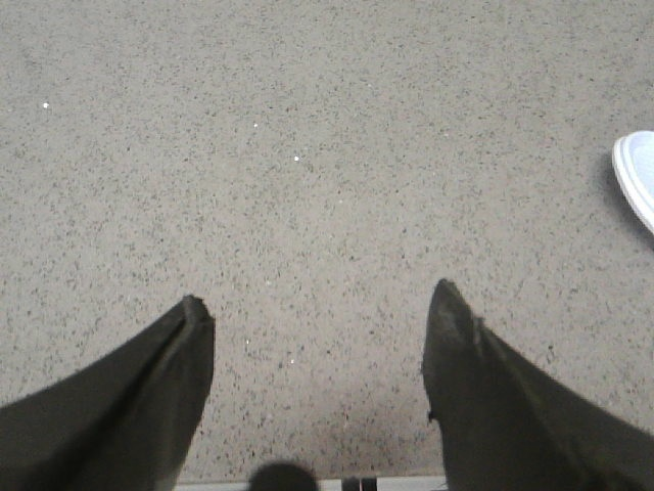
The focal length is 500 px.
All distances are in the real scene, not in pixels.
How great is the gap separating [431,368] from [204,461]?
204 mm

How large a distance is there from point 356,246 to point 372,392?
0.310 ft

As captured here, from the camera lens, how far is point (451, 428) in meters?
0.102

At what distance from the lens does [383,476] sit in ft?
0.859

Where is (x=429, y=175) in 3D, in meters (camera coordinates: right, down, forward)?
(0.073, -0.034, 0.360)

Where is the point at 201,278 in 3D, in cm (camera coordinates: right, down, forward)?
(-8.3, 3.7, 32.9)

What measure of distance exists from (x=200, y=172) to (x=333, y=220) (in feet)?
0.360

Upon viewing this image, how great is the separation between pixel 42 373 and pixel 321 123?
9.96 inches

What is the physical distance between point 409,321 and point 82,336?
0.664ft

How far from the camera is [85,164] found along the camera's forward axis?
15.25 inches

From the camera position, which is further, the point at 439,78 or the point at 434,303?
the point at 439,78

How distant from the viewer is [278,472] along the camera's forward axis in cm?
16.5

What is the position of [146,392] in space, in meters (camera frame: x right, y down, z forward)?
(-0.029, 0.027, 0.080)

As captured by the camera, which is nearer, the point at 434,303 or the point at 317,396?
the point at 434,303

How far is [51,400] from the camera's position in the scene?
71mm

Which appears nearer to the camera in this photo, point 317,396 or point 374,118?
point 317,396

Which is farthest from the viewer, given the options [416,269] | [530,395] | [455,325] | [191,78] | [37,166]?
[191,78]

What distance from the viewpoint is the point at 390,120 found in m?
0.390

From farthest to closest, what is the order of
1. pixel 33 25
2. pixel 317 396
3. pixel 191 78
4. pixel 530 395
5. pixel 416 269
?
pixel 33 25
pixel 191 78
pixel 416 269
pixel 317 396
pixel 530 395

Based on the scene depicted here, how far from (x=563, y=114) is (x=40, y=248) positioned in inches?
15.40

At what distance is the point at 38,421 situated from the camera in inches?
2.59

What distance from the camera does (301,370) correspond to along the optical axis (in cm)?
29.3

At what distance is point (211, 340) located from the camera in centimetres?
11.2
